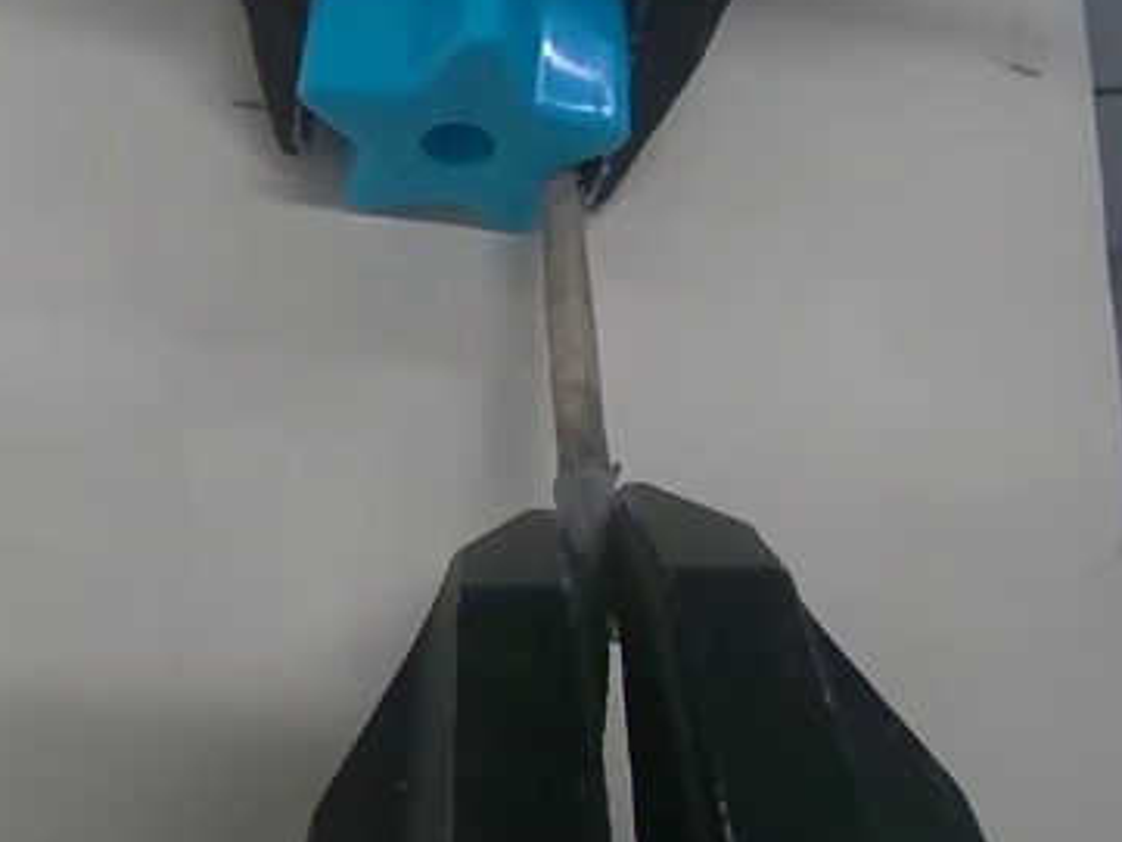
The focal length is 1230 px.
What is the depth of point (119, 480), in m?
0.120
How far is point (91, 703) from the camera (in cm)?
11.1
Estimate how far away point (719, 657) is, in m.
0.071
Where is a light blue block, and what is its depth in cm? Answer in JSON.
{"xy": [464, 54], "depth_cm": 11.2}
